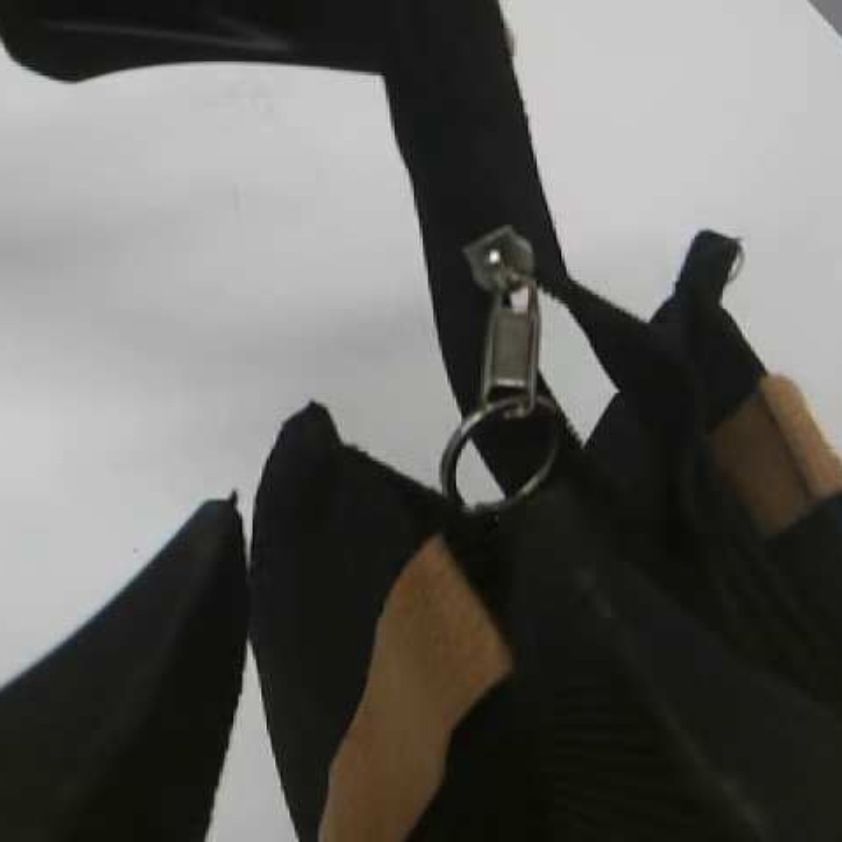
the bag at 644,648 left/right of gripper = Right
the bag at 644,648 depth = 82 millimeters
